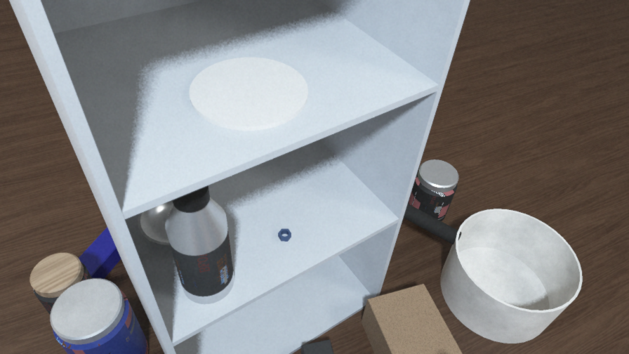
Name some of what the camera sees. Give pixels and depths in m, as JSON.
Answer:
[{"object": "jar", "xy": [96, 320], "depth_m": 0.494}, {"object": "coaster", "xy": [248, 93], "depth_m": 0.373}, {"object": "bottle", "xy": [201, 246], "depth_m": 0.383}]

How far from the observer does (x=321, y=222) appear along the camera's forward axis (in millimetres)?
529

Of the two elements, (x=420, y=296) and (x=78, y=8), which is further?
(x=420, y=296)

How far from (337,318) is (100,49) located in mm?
454

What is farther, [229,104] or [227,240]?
[227,240]

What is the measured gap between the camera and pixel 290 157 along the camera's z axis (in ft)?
1.974

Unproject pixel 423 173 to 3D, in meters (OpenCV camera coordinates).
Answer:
(0.175, -0.005, 0.734)

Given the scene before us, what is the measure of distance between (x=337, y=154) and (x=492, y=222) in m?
0.286

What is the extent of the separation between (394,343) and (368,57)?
1.148 ft

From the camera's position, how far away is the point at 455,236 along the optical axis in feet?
2.148

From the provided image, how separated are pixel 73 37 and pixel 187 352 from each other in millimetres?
406

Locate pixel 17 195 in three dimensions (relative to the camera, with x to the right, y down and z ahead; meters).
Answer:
(-0.506, 0.032, 0.781)

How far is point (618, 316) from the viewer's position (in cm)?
68.4

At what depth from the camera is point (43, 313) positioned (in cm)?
63.7

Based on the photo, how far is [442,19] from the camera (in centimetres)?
37.4

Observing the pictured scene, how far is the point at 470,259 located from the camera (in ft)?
2.416

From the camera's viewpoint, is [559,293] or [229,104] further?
[559,293]

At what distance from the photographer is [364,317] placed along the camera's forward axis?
0.634m
